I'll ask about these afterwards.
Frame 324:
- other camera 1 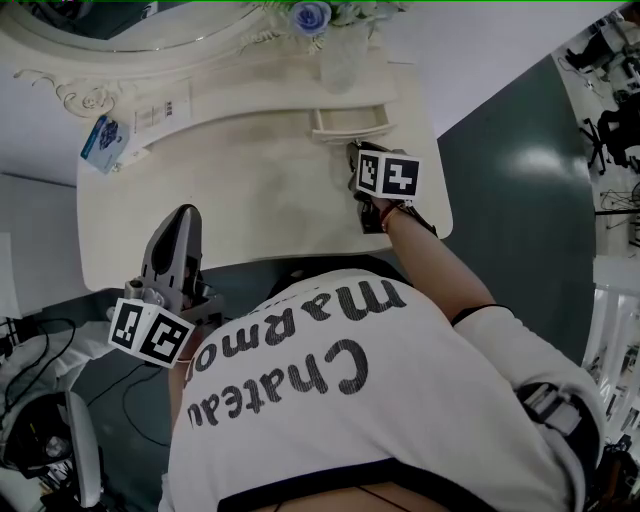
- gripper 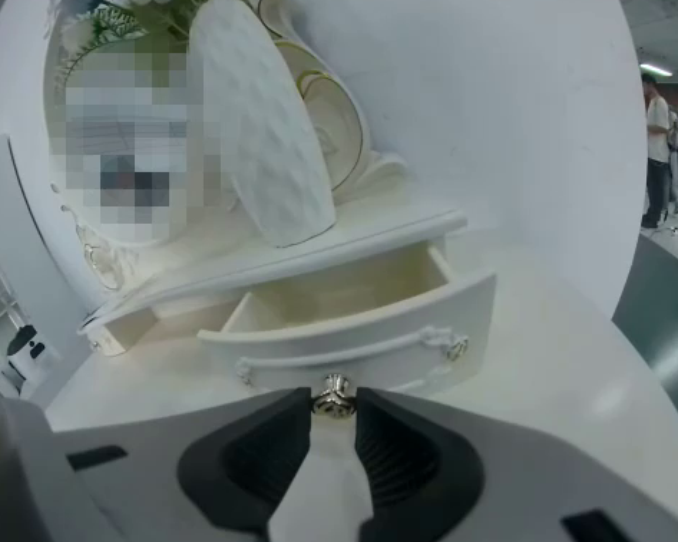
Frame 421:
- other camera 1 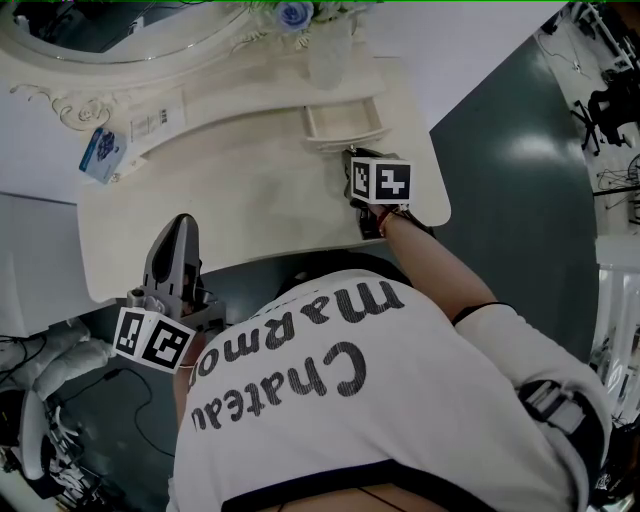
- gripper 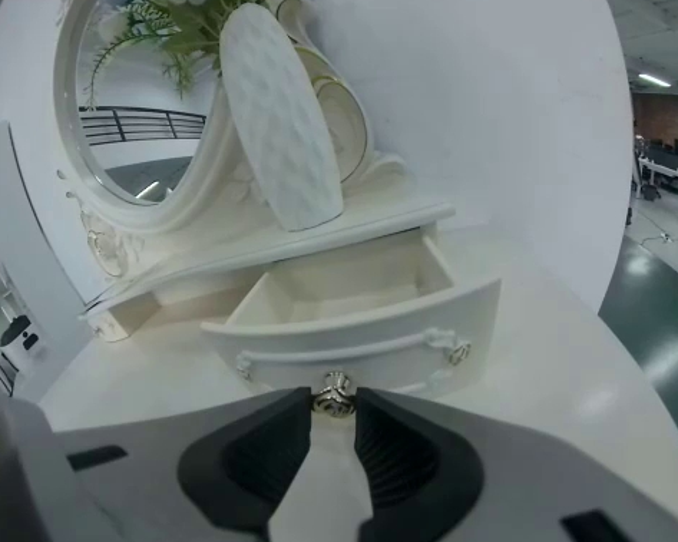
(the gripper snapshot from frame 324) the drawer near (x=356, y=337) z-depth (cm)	10.6
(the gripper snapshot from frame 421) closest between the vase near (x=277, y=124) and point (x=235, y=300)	vase near (x=277, y=124)
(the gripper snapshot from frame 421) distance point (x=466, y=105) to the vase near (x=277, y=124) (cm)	24.6
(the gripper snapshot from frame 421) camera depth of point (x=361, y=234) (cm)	15.2
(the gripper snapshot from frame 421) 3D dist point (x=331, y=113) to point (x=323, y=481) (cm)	33.4
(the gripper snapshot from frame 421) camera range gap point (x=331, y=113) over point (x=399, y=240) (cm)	5.3
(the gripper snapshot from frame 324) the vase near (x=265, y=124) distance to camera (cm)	11.4
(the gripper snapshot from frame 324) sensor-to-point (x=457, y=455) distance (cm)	4.4
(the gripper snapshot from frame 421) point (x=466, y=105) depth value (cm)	21.6
